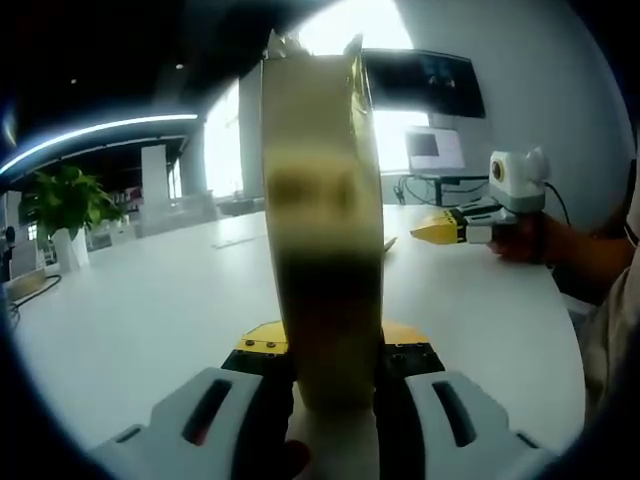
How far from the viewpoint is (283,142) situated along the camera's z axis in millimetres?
61

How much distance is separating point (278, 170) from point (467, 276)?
243 mm

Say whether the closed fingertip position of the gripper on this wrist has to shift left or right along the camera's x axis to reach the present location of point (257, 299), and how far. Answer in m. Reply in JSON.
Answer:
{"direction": "left", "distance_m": 0.075}

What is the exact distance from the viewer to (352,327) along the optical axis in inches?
2.85

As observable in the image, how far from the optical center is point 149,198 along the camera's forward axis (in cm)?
324.6

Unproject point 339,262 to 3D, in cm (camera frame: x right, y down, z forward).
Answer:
(0.4, 0.9, 6.8)

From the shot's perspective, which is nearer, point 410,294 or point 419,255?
point 410,294

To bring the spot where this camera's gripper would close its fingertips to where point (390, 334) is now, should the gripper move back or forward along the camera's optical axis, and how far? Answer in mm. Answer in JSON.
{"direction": "back", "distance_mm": 38}

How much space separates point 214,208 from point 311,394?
3.832 ft

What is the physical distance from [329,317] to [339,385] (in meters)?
0.04

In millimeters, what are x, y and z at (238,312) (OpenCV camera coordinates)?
(-90, 79, 190)

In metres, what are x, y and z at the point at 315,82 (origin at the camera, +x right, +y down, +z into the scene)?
(-0.004, -0.050, 0.057)

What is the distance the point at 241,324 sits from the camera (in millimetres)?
168

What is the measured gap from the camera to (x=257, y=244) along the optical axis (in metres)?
0.49

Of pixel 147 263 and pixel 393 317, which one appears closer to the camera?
pixel 393 317

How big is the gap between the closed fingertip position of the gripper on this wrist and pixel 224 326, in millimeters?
106

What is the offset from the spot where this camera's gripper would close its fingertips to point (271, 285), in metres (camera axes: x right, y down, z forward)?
(-0.068, 0.014, 0.128)

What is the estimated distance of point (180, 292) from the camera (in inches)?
9.14

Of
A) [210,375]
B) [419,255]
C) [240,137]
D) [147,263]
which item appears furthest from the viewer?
[240,137]

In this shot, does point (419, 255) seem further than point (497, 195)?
Yes

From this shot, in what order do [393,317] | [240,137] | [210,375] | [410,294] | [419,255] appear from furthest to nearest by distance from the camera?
[240,137]
[419,255]
[410,294]
[393,317]
[210,375]

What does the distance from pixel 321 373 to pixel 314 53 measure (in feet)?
0.41

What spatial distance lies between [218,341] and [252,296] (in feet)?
0.28

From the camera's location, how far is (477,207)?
0.715ft

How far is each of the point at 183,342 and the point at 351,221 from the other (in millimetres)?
178

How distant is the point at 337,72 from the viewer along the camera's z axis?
0.184ft

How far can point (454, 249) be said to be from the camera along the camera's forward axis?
307mm
